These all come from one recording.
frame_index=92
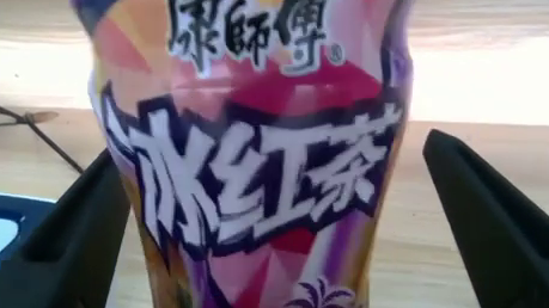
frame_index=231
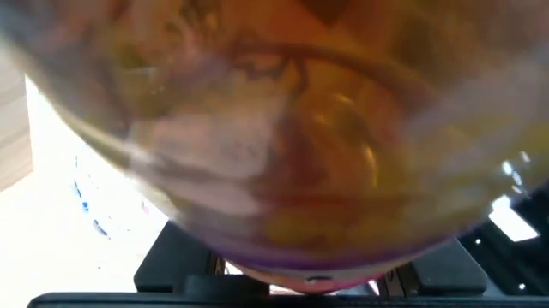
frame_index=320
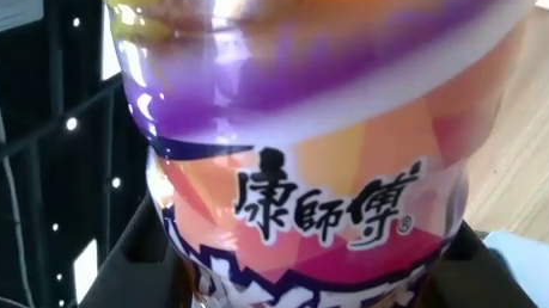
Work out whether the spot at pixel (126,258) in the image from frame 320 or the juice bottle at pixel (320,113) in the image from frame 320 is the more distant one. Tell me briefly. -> The spot at pixel (126,258) in the image from frame 320, it's more distant.
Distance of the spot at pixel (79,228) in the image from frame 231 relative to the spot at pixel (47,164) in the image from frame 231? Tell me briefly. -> Approximately 10.5 cm.
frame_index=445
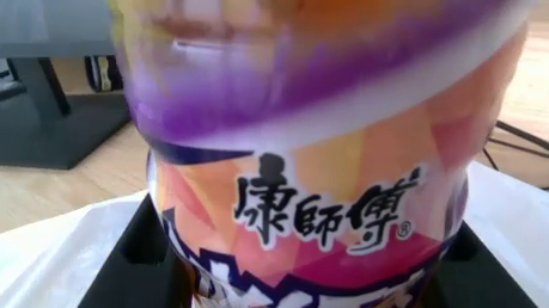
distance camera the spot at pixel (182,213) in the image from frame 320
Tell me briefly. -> About 6.9 cm.
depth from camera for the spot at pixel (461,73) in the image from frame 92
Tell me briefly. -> It's about 39.4 cm away.
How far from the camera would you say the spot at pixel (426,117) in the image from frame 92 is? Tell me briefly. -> Maybe 42.0 cm.
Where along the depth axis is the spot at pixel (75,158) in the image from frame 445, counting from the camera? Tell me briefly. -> It's roughly 42.0 cm from the lens.
